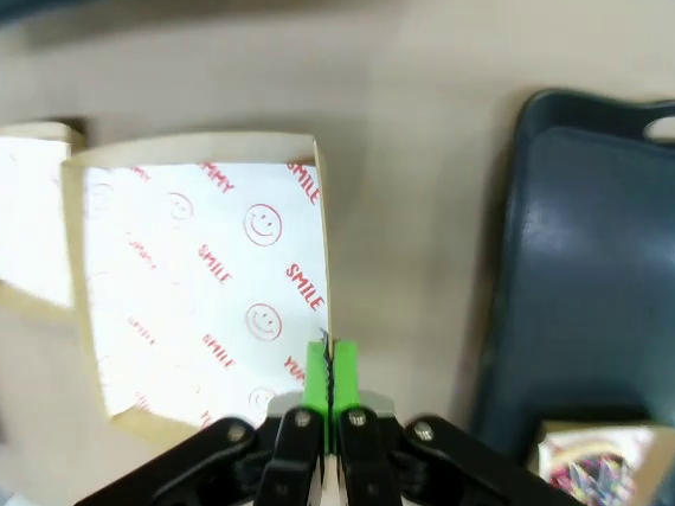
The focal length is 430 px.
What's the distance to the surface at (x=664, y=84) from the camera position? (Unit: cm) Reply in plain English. 21.6 centimetres or so.
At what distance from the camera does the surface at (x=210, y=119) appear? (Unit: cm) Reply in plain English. About 25.8 centimetres.
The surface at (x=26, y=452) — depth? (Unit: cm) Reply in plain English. Looks like 36.7 centimetres.
